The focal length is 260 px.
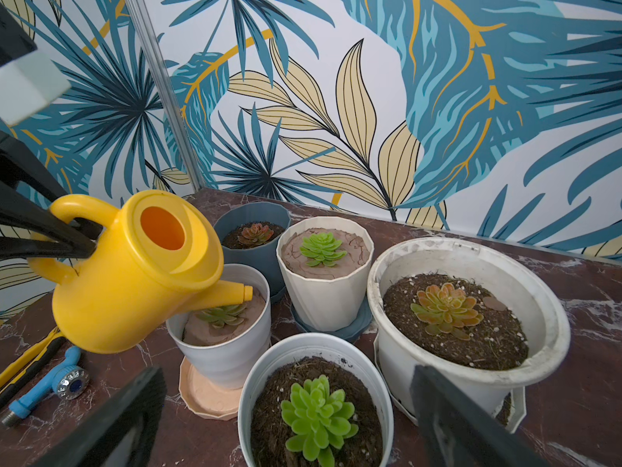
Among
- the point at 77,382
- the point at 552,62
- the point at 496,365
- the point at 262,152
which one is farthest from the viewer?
the point at 262,152

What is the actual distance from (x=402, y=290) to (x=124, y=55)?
0.836m

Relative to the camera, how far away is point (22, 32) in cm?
11.8

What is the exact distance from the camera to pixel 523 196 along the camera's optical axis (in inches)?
20.62

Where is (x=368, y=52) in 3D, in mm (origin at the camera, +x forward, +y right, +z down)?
(500, 105, -317)

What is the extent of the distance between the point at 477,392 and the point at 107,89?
894mm

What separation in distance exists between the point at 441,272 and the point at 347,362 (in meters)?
0.169

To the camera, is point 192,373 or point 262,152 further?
point 262,152

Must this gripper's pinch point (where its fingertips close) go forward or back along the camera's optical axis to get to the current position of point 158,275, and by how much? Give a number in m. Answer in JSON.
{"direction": "forward", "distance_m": 0.085}

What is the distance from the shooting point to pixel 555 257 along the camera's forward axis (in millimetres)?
505

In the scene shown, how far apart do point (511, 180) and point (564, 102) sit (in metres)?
0.126

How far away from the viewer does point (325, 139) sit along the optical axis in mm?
628

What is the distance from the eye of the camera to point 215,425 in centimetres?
32.6

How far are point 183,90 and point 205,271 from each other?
72.2 cm

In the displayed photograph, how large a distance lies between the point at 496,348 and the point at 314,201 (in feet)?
1.715

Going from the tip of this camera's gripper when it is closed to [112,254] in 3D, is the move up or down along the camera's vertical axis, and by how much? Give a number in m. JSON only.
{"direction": "up", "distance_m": 0.035}

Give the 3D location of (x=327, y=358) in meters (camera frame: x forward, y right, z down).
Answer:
(0.292, 0.016, 0.128)

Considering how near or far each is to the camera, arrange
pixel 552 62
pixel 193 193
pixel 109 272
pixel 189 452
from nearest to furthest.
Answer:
pixel 109 272 < pixel 189 452 < pixel 552 62 < pixel 193 193

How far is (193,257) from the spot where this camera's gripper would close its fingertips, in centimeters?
15.1

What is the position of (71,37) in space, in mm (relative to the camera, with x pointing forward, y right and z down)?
(532, -540, -411)

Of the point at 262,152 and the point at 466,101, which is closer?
the point at 466,101

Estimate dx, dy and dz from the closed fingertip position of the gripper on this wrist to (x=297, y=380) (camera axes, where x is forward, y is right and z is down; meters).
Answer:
(0.175, -0.007, 0.091)

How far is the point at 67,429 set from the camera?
0.328 metres

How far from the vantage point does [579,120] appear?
1.443ft

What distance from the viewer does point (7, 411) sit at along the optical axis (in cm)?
34.9

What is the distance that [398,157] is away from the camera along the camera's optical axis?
0.579 metres

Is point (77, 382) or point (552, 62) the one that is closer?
point (77, 382)
